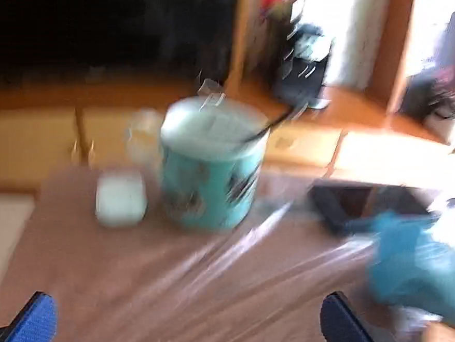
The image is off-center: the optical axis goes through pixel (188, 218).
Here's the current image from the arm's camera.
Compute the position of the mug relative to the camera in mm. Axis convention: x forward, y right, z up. [224, 12, 35]
